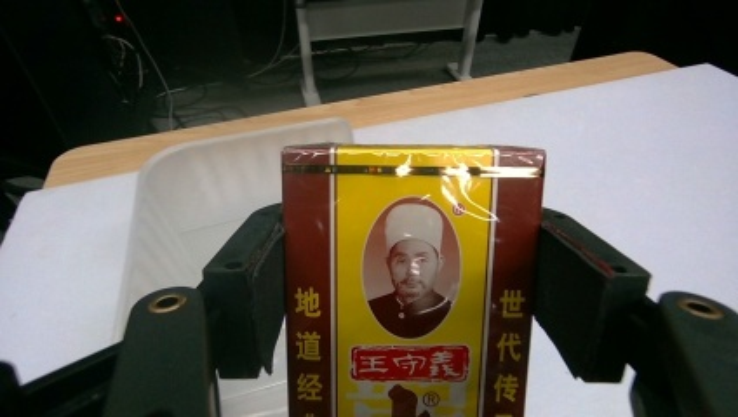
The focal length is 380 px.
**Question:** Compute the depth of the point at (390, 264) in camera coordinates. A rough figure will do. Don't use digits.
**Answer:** eighty-three millimetres

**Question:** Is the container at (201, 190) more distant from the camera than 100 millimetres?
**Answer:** yes

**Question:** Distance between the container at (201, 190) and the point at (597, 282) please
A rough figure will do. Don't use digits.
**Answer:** two hundred thirty-three millimetres

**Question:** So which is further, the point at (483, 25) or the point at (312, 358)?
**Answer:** the point at (483, 25)

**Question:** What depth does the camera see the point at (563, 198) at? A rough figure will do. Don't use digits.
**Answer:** three hundred twenty-three millimetres

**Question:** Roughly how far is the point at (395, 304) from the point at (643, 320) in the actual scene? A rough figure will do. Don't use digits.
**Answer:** forty-six millimetres

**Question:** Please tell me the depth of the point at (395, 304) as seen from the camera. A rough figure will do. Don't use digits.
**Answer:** eighty-four millimetres

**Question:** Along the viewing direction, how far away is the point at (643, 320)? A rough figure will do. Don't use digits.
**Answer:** sixty-five millimetres

